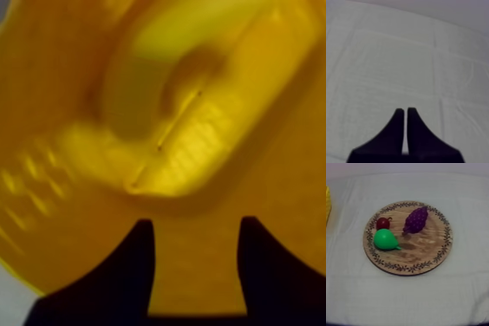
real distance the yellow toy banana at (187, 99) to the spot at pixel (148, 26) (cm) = 5.6
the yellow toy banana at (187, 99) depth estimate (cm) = 22.1
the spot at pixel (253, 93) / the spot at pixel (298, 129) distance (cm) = 4.0
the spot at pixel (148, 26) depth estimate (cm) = 19.5
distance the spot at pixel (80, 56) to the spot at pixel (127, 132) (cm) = 5.8
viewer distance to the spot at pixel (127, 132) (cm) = 21.9
